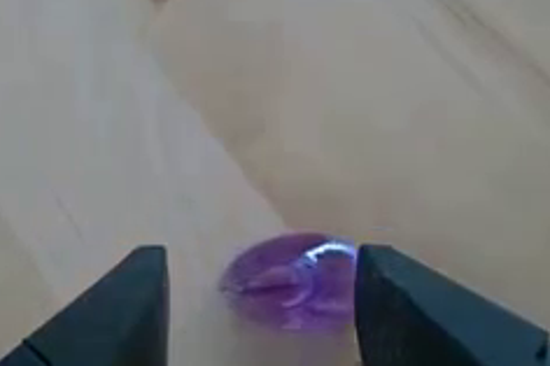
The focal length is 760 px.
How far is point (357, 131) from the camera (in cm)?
12.0
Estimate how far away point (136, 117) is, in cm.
13.8
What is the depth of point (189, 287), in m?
0.130
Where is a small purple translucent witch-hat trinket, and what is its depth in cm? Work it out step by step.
Position in the image: (287, 283)
Endpoints: (287, 234), (287, 329)
Size in pixels = 329 - 234 = 95 px
True size ≈ 1.5 cm
Distance from the camera = focal length * true size / size in pixels = 760 * 1.5 / 95 = 12.0 cm
